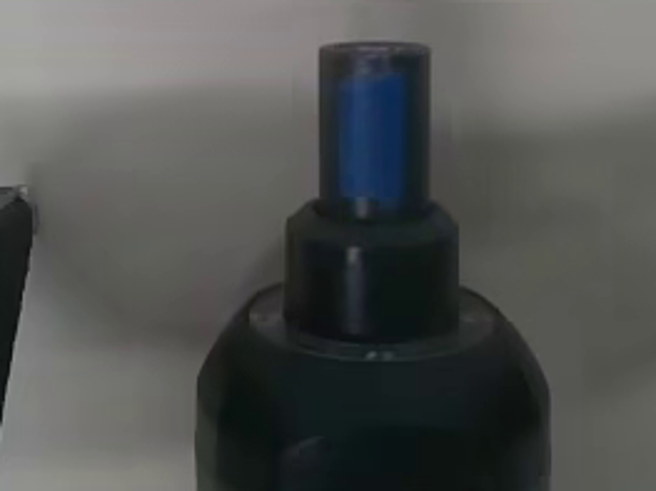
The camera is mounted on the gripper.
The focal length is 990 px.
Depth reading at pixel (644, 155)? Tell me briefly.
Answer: The estimated depth of pixel (644, 155) from the camera is 0.115 meters.
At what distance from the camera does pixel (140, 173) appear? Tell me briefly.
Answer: From the lens, pixel (140, 173) is about 0.112 meters away.
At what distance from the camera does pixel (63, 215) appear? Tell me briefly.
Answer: Relative to the camera, pixel (63, 215) sits at a depth of 0.113 meters.
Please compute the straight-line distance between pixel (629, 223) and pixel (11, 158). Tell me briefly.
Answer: Measured in 3D, the distance from pixel (629, 223) to pixel (11, 158) is 0.072 meters.
